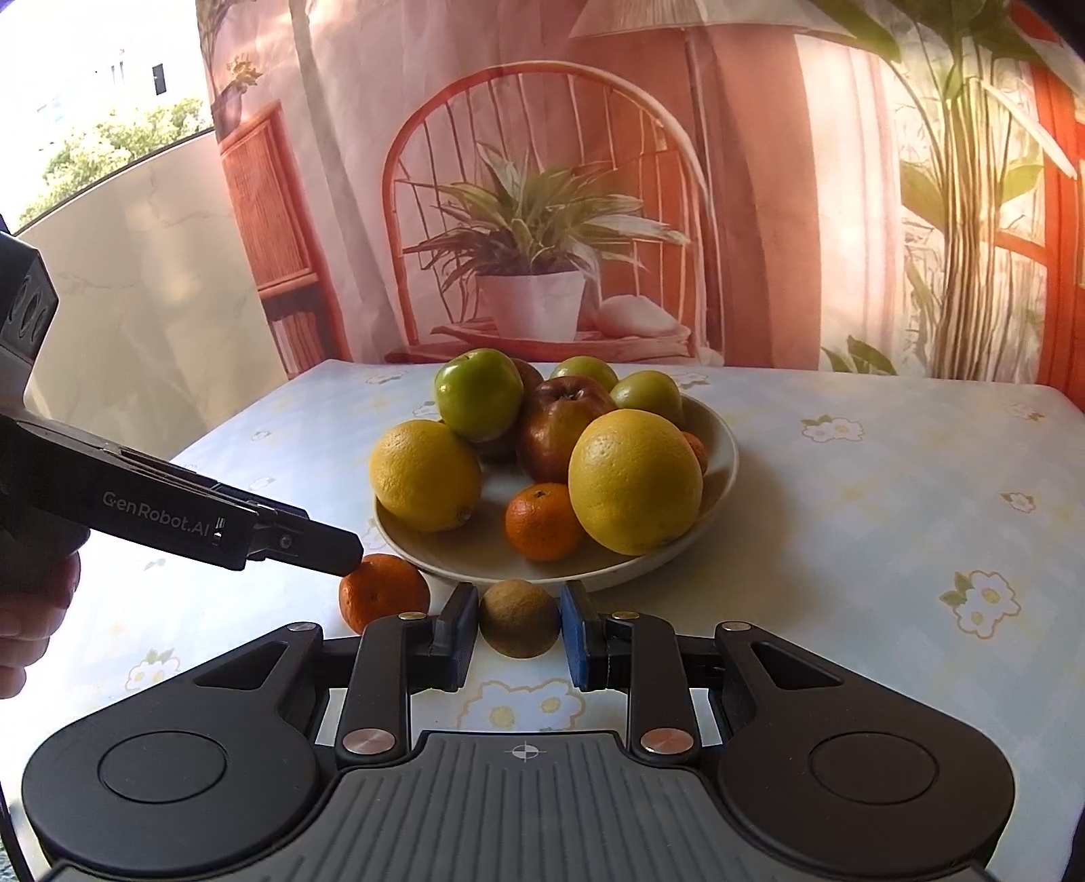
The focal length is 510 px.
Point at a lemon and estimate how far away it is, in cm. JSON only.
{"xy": [635, 473], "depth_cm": 18.1}
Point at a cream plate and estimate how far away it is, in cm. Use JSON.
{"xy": [476, 552], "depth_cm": 24.6}
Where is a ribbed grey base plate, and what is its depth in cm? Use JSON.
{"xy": [480, 807], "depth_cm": 4.6}
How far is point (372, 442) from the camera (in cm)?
39.2
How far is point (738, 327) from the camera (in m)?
0.49
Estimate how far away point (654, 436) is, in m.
0.19
